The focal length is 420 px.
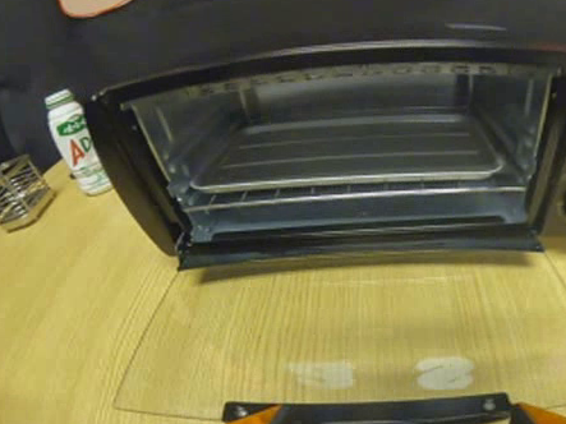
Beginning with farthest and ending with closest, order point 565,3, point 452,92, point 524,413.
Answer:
1. point 565,3
2. point 452,92
3. point 524,413

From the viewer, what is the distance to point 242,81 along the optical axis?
247 millimetres

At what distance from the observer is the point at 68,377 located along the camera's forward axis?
0.302 meters

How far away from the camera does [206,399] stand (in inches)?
10.16

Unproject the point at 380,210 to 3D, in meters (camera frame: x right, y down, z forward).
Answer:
(0.073, -0.002, 0.312)

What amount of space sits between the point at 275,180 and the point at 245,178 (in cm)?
3.0

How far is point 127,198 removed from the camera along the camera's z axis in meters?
0.317

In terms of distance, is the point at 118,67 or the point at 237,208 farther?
the point at 118,67

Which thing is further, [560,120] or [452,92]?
[452,92]

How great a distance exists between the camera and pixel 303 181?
31.7 cm

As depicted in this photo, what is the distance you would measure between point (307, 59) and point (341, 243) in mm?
159

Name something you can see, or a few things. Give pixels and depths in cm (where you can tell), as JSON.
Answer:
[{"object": "small bottle", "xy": [77, 141], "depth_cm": 55.4}, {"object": "toaster oven", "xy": [369, 150], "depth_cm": 35.5}, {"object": "wire holder", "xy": [13, 192]}]

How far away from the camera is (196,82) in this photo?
25.1 centimetres

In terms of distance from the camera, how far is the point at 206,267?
0.344m

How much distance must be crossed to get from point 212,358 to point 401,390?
0.140 meters

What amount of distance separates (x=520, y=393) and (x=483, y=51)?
0.791 ft

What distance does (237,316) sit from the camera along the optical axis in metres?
0.317

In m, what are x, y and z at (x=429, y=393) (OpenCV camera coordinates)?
(0.085, 0.127, 0.220)
